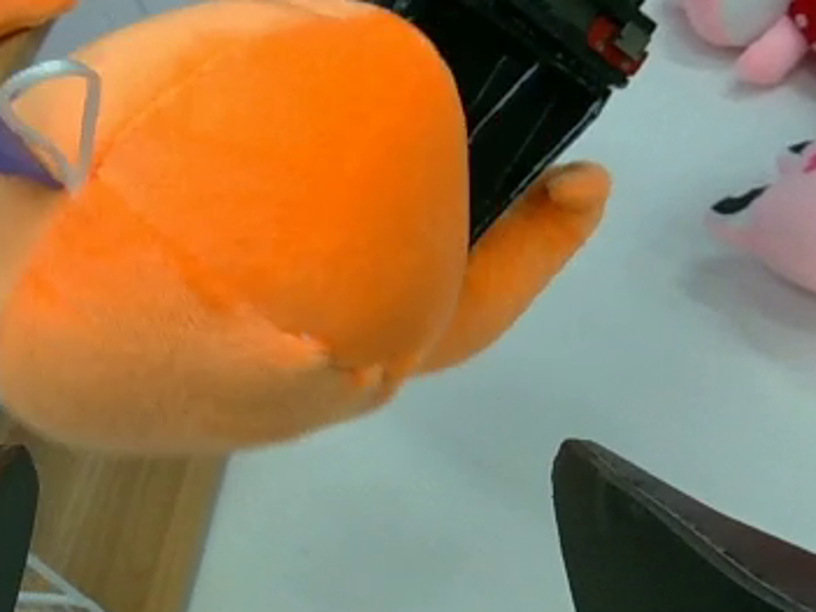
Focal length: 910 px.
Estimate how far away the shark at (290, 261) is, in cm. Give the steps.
True span ≈ 8.3 cm
Opposite edges: (201, 4), (345, 420)
Span in the image = √((345 - 201)² + (420 - 4)²) = 440 px
Distance = focal length × true span / span in the image = 910 × 8.3 / 440 = 17.2 cm
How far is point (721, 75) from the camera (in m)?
0.590
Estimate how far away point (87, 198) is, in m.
0.154
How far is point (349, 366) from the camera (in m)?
0.171
